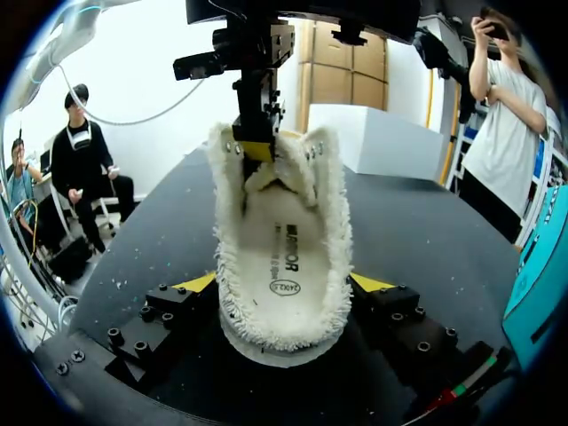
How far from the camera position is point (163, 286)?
0.07 meters

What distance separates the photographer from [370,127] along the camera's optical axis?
1.037 ft

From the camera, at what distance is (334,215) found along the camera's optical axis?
0.10 metres

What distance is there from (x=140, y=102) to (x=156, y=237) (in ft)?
5.64

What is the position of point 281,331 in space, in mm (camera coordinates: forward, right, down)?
(67, -1, 51)

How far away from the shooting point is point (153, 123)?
120.1 centimetres

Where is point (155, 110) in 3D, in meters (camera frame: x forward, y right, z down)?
(1.145, -1.076, -0.839)

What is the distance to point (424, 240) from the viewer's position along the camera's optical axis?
0.18 meters

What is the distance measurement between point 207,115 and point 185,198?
1.36m

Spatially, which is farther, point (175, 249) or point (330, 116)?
point (330, 116)

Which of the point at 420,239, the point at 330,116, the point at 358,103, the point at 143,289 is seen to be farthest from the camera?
the point at 358,103

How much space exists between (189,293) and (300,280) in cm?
6.4

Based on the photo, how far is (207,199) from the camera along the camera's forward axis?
0.23 meters

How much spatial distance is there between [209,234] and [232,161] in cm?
8.1

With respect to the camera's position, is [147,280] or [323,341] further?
[147,280]

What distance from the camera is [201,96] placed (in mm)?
1187

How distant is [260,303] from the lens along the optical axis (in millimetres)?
90
